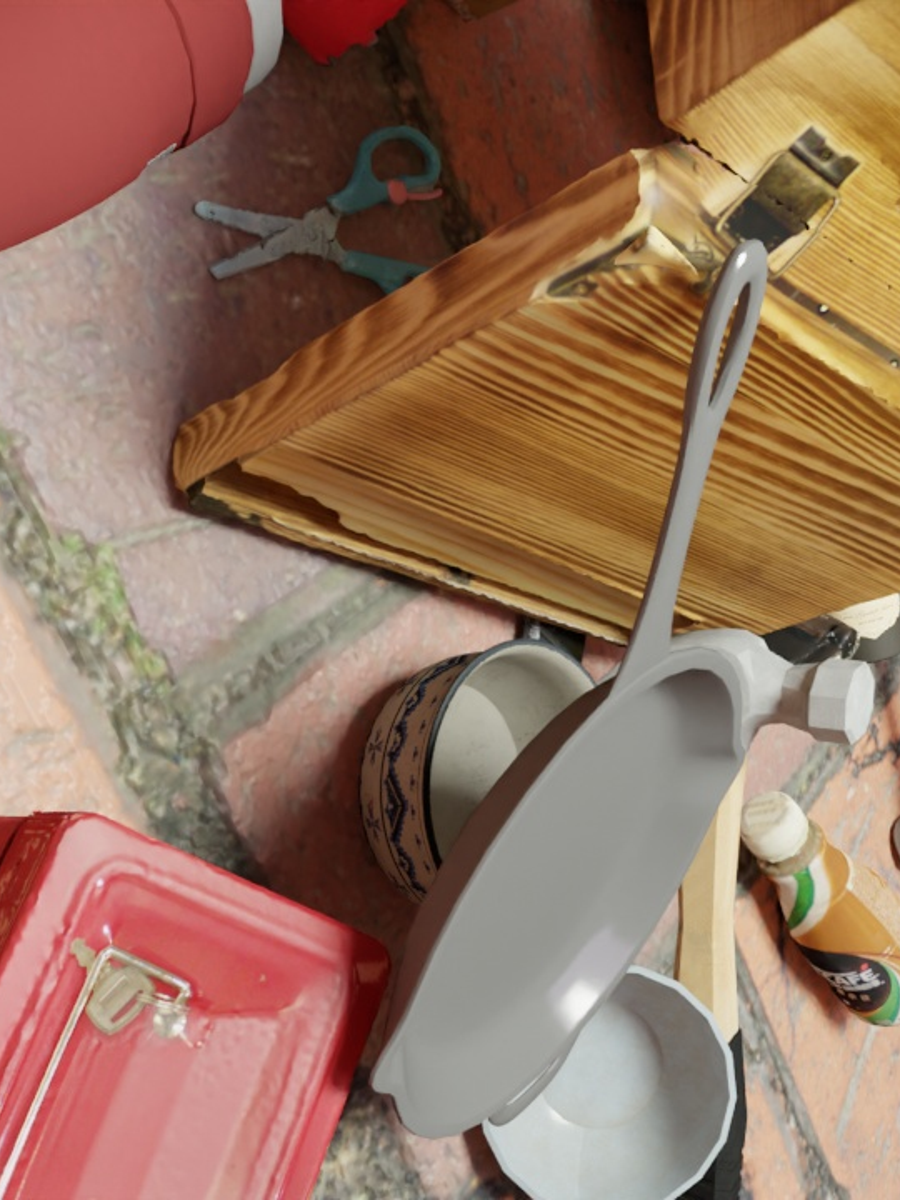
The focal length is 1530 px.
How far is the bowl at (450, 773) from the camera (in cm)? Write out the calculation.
Edge pixels: (557, 648), (381, 869)
True size ~ 11.3 cm
Size in the image = sqrt((557 - 381)**2 + (869 - 648)**2) = 283 px
Depth = focal length * true size / size in the image = 1530 * 11.3 / 283 = 61.1 cm
